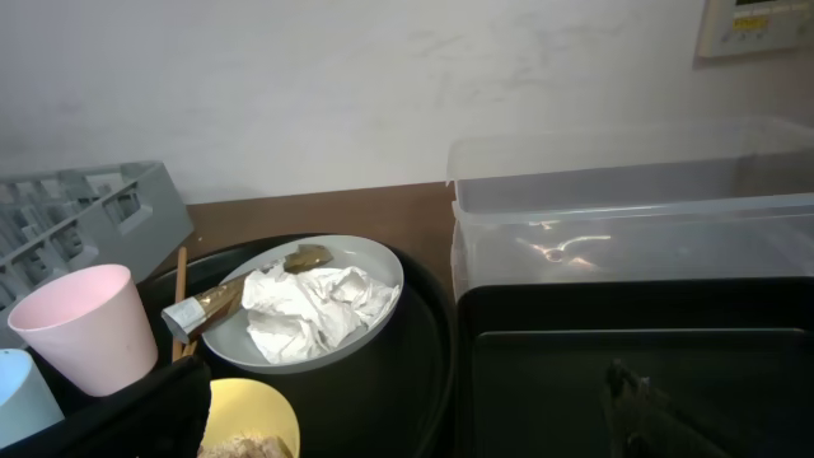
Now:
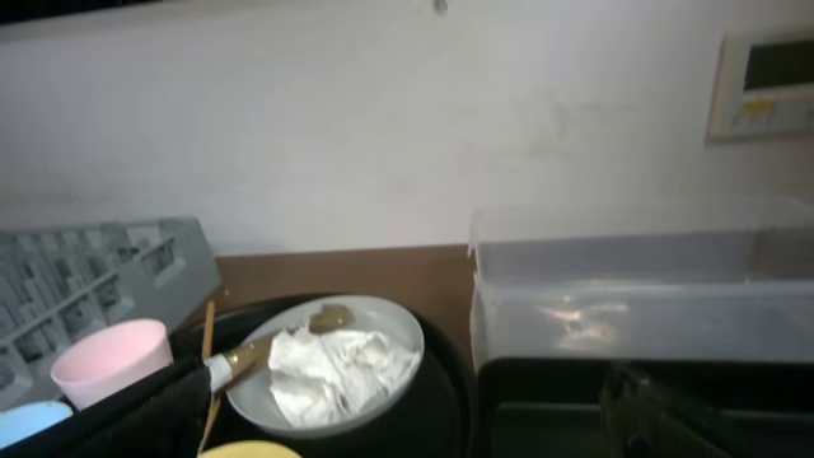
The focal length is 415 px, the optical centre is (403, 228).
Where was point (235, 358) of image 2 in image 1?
[208, 299]
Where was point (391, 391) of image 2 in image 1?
[370, 325]
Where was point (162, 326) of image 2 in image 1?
[126, 270]
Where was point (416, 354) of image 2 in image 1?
[396, 288]
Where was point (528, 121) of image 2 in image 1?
[509, 46]
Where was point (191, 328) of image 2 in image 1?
[162, 276]
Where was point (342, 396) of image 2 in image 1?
[320, 331]
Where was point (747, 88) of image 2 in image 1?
[739, 3]
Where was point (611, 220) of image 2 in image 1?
[594, 148]
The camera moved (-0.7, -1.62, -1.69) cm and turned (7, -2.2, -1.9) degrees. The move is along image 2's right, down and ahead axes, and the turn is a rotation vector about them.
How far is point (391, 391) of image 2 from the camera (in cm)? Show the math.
Match in image 1: (370, 325)
Lens distortion: small
Without the rotation = (370, 325) rotated by (-7, 2.2, 1.9) degrees = (381, 379)
Parallax in y = 379 - 391 = -12 px
Pixels from centre = 379 - 228 = 151 px
Depth = (focal length * move down - pixels from centre * move ahead) / parallax = (415 * (-1.62) - 151 * (-1.69)) / (-12) = (-672.3 - (-255.19)) / (-12) = -417.11 / (-12) = 34.8 cm
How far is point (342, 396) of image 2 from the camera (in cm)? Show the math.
Match in image 1: (320, 331)
Lens distortion: small
Without the rotation = (320, 331) rotated by (-7, 2.2, 1.9) degrees = (329, 383)
Parallax in x = 329 - 342 = -13 px
Pixels from centre = 329 - 403 = -74 px
Depth = (focal length * move right - pixels from centre * move ahead) / parallax = (415 * (-0.7) - (-74) * (-1.69)) / (-13) = (-290.5 - 125.06) / (-13) = -415.56 / (-13) = 32.0 cm
